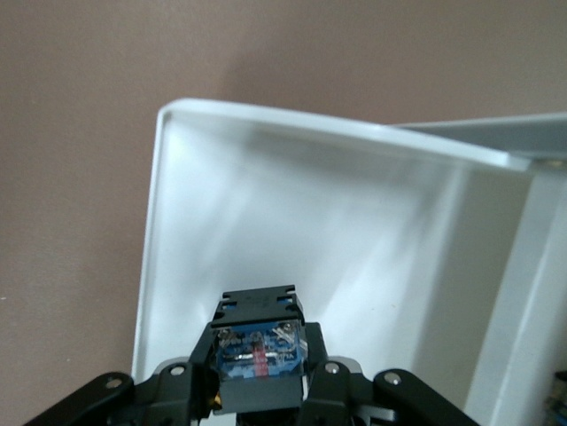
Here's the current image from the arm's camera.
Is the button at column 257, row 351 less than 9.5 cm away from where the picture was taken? nope
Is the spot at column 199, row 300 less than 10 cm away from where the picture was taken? nope
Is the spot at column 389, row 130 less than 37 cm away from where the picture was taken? yep
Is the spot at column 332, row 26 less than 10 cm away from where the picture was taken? nope
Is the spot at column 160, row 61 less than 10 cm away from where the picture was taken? nope
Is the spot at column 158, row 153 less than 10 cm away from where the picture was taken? nope
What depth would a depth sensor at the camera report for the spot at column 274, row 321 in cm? 12.8 cm
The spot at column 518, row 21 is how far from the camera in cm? 26.1 cm
